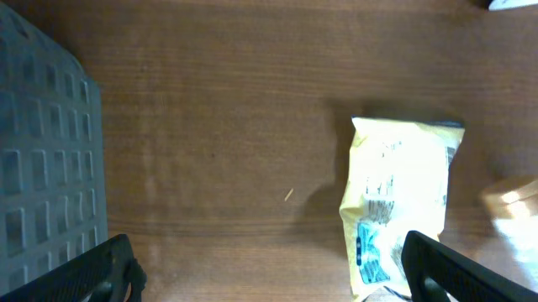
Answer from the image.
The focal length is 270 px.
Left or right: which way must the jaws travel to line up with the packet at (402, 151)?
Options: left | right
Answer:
right
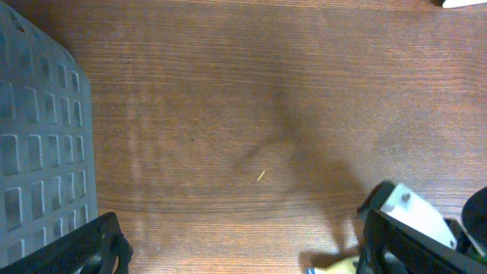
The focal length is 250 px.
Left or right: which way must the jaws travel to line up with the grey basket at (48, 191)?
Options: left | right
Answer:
left
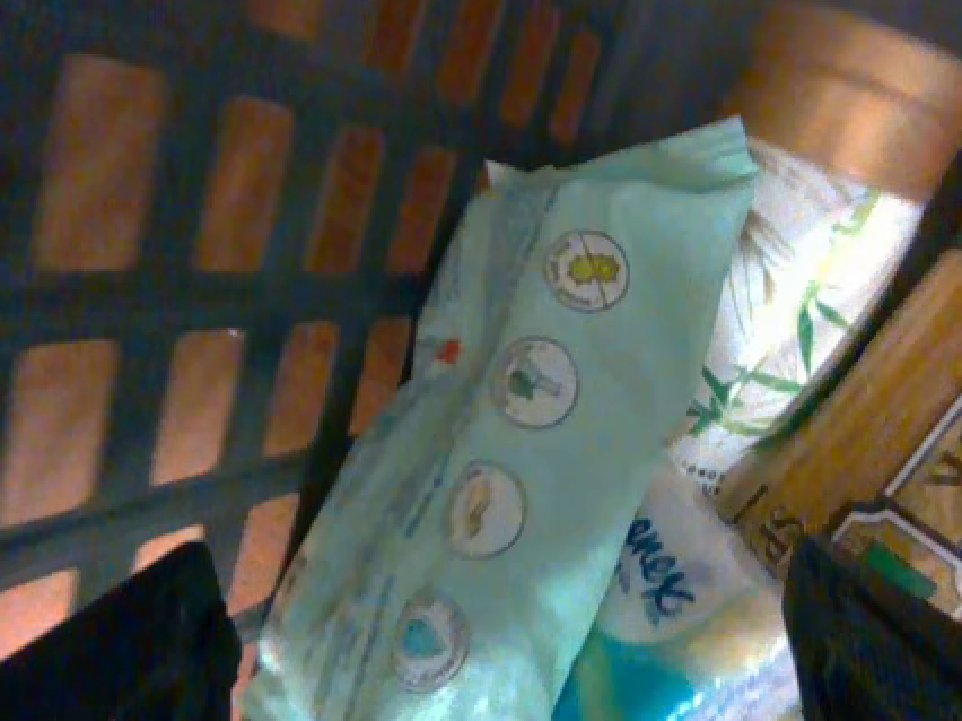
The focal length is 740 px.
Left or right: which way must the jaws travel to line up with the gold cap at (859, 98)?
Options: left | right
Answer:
right
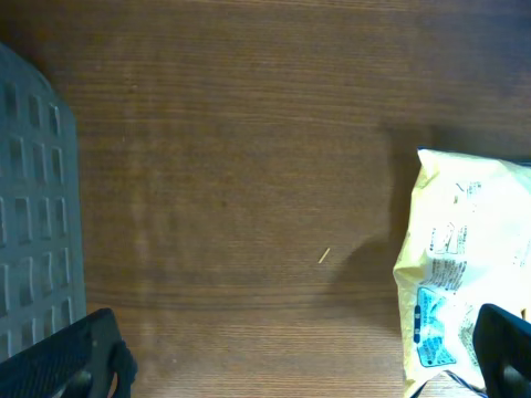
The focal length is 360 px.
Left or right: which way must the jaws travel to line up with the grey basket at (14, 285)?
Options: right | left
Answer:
left
